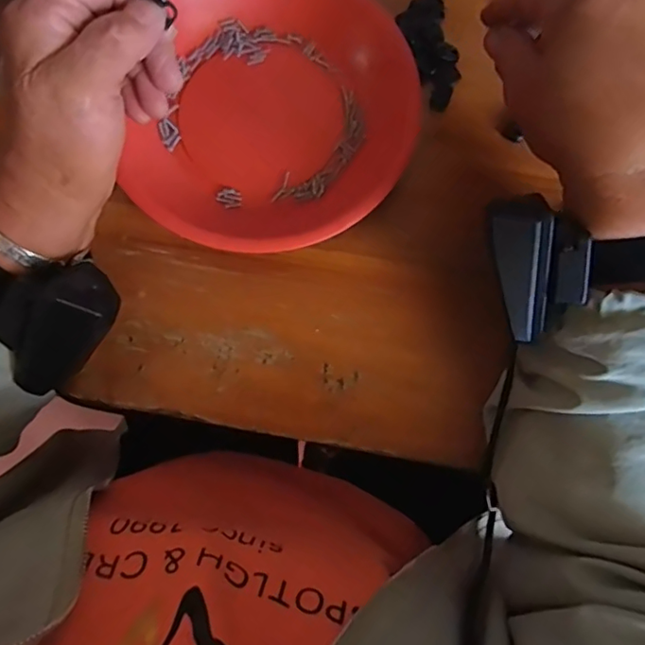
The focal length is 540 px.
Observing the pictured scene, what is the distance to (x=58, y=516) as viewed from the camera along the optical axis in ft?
0.84

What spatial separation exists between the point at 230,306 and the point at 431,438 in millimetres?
145

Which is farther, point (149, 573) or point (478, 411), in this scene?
point (478, 411)

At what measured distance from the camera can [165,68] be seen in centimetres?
25.4

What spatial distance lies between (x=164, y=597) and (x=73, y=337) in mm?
117

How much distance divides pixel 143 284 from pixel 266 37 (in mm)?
187

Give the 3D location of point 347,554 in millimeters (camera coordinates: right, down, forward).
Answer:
(12, 117, 279)

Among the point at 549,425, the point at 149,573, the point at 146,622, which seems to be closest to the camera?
the point at 146,622

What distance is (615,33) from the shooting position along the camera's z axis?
23.8 cm

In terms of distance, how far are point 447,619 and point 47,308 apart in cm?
23.3

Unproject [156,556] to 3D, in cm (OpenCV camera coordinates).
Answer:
(-7.3, 10.2, 23.9)

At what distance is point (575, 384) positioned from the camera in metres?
0.26

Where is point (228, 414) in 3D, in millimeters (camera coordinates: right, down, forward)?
(-57, 55, 327)

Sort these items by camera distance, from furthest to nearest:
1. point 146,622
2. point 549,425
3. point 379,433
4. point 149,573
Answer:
1. point 379,433
2. point 549,425
3. point 149,573
4. point 146,622

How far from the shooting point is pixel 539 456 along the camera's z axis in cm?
28.3

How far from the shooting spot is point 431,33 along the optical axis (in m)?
0.36

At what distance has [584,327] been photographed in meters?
0.26

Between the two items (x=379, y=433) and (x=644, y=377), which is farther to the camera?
(x=379, y=433)

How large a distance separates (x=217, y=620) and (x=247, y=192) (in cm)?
24.1

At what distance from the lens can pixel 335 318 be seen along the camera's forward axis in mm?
334

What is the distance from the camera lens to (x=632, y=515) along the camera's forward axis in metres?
0.26

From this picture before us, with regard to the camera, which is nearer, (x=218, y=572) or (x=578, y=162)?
(x=218, y=572)

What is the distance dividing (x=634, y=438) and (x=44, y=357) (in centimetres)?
27.8
